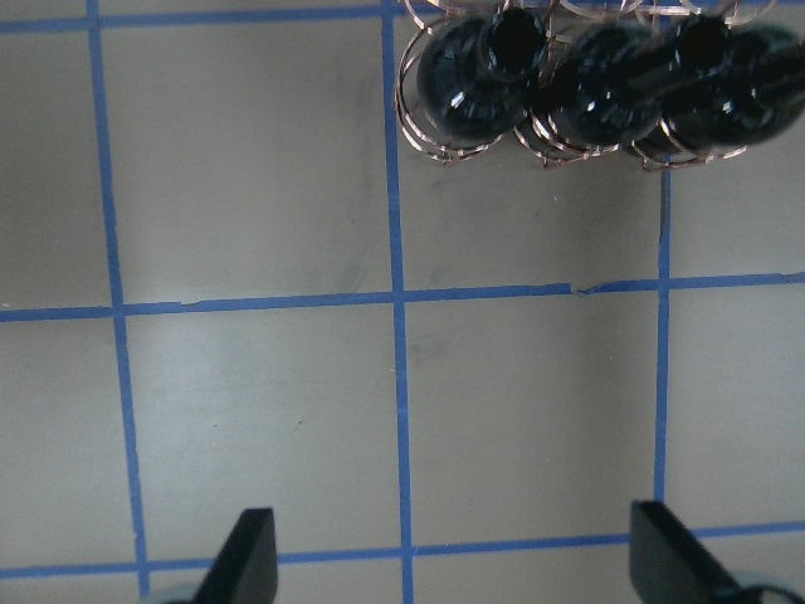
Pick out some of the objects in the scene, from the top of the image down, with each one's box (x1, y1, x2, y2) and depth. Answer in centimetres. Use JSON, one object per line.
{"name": "dark glass wine bottle", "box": [416, 9, 547, 142], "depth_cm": 31.2}
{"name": "dark glass wine bottle", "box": [530, 15, 730, 147], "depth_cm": 32.8}
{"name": "dark glass wine bottle", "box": [635, 25, 805, 161], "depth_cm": 32.6}

